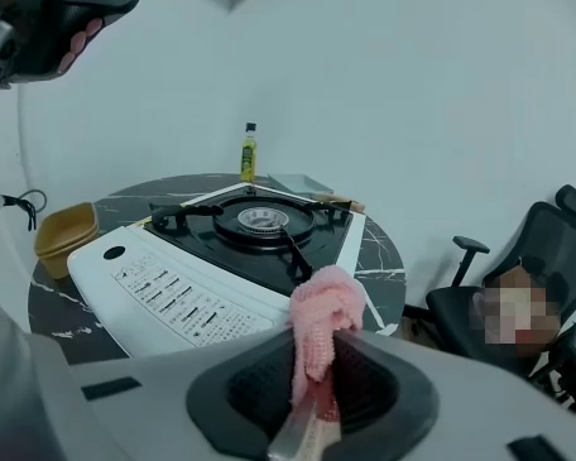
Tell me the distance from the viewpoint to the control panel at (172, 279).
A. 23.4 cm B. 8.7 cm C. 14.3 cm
C
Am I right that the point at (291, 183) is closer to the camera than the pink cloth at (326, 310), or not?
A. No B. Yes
A
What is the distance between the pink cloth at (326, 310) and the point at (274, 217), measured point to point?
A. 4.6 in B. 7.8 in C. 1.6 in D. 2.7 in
B
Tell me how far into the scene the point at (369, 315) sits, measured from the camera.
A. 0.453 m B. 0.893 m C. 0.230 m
C
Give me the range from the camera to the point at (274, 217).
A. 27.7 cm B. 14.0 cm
A
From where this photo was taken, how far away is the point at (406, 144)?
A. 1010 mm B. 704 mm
B
